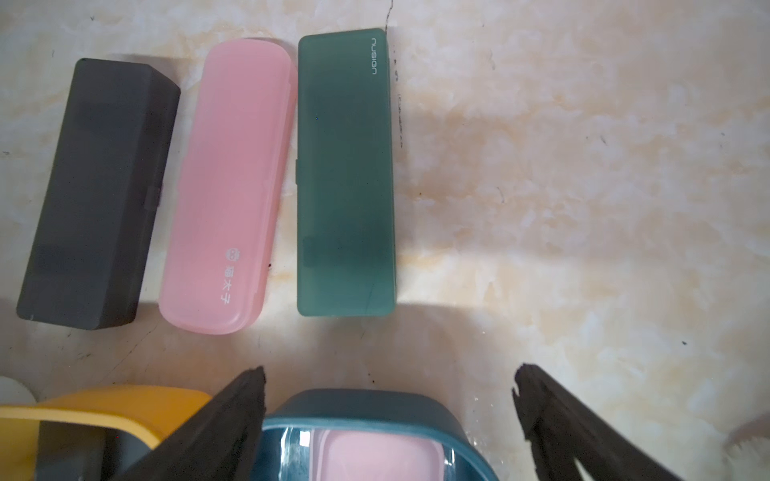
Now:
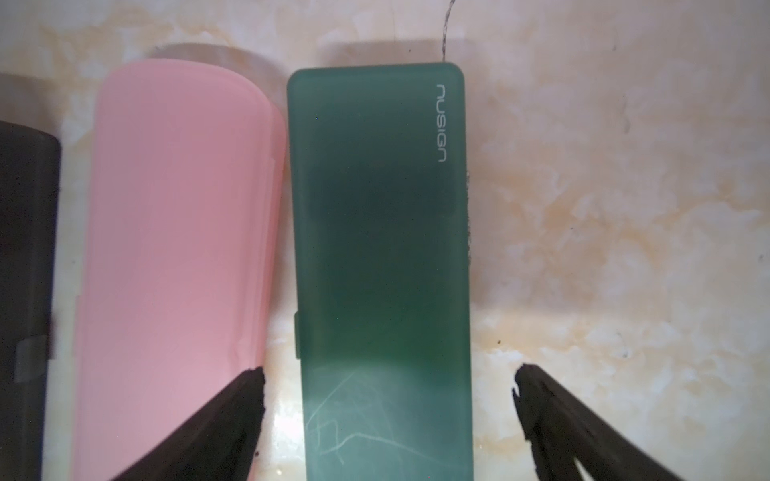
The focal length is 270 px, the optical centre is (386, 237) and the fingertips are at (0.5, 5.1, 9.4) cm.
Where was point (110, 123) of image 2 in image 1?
[210, 72]
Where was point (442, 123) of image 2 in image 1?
[374, 56]
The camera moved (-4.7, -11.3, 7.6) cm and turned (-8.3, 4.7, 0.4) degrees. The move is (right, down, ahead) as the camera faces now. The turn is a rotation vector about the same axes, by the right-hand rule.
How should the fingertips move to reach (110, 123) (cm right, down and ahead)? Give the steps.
Same point in image 1: (210, 72)
Lens distortion: small, but non-square pixels can throw off triangulation
Depth ≈ 11.6 cm
Right of the camera ≈ -11.9 cm
Down from the camera ≈ -4.6 cm
From the fingertips = (right, down, depth) - fingertips = (-11.9, -4.6, 11.6) - (0.5, 5.1, 9.4) = (-12.4, -9.7, 2.2) cm
Would the fingertips close on that exact spot? no
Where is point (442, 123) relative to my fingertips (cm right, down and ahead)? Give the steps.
Same point in image 1: (374, 56)
Lens distortion: small, but non-square pixels can throw off triangulation
Depth ≈ 10.5 cm
Right of the camera ≈ 2.2 cm
Down from the camera ≈ -4.1 cm
From the fingertips = (right, down, depth) - fingertips = (2.2, -4.1, 10.5) - (0.5, 5.1, 9.4) = (1.7, -9.2, 1.1) cm
Would the fingertips close on that exact spot? no
